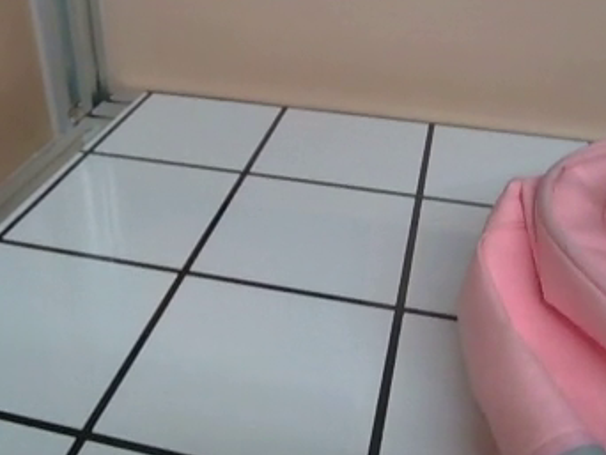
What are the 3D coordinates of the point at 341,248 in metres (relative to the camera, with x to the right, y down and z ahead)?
(0.018, 0.011, 0.347)

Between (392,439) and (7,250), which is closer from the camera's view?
(392,439)

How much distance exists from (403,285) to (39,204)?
0.653 feet

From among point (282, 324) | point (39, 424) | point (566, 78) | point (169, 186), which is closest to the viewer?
point (39, 424)

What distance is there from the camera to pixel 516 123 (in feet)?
1.576

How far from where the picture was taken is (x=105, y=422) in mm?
247

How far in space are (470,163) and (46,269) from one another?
251mm

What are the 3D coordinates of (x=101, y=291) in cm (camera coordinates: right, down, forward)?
(-9.1, 2.9, 31.2)

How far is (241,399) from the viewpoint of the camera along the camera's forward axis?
25.9 cm

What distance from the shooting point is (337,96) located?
1.690 feet

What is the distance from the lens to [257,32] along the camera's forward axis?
506 millimetres

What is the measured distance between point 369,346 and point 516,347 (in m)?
0.080

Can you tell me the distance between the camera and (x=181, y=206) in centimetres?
37.6

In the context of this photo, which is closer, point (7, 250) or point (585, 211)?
point (585, 211)

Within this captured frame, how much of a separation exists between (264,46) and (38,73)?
167 millimetres

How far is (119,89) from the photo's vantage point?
1.795 ft

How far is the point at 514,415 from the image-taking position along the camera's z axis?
0.676 feet

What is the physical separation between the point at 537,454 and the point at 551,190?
10.0cm

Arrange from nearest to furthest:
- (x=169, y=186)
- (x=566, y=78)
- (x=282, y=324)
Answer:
1. (x=282, y=324)
2. (x=169, y=186)
3. (x=566, y=78)

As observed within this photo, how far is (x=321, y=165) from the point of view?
0.420 m

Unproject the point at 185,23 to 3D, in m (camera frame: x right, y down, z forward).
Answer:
(-0.087, -0.150, 0.516)

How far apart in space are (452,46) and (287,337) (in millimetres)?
274

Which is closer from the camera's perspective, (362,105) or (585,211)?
(585,211)
